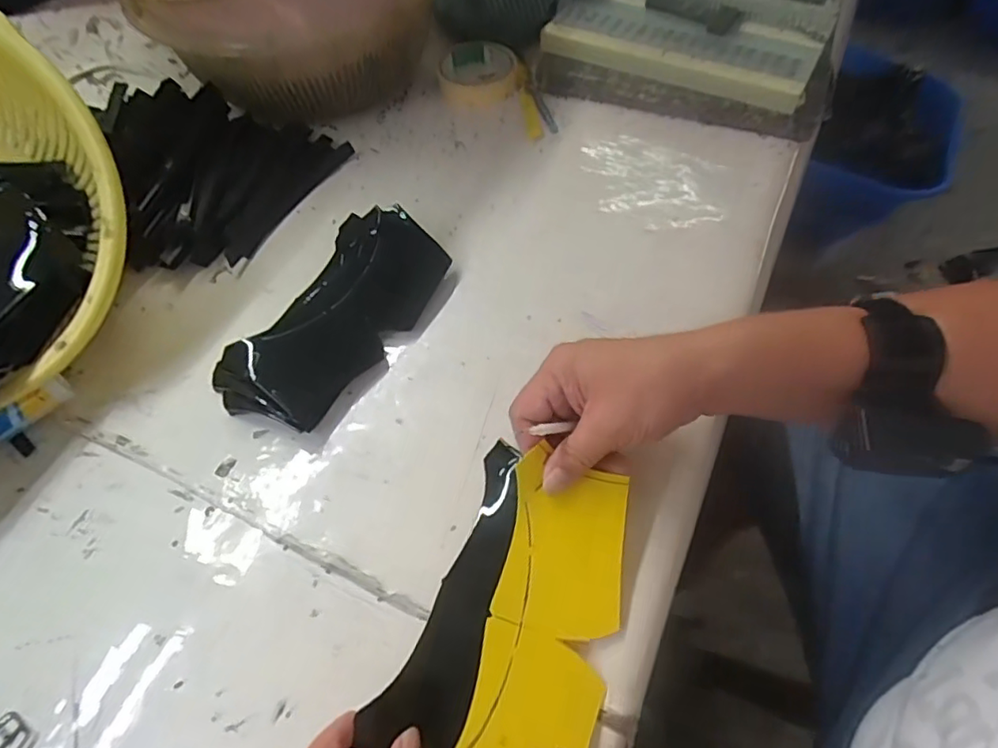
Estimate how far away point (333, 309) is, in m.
0.44
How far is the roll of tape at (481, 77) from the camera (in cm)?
63.0
